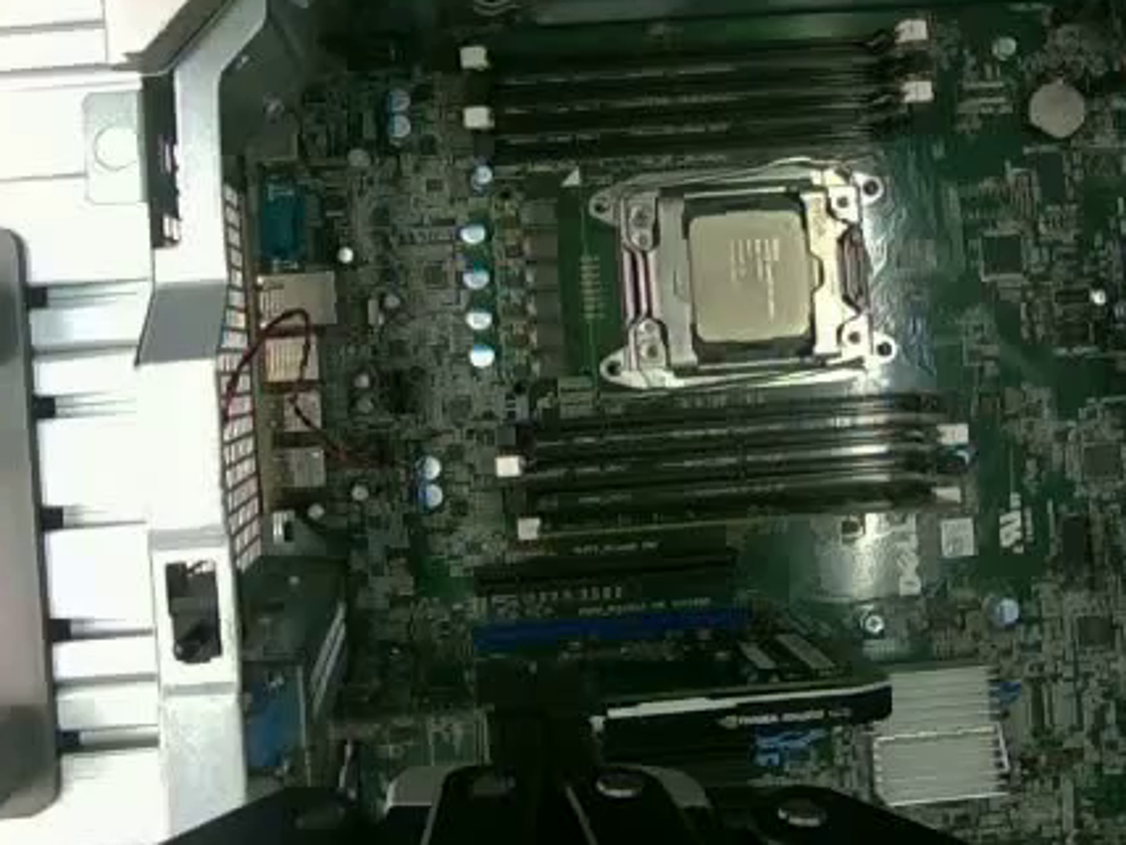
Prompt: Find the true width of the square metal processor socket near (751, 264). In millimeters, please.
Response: Close to 41 mm.

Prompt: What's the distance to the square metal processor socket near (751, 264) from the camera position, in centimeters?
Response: Somewhere near 35.3 cm.

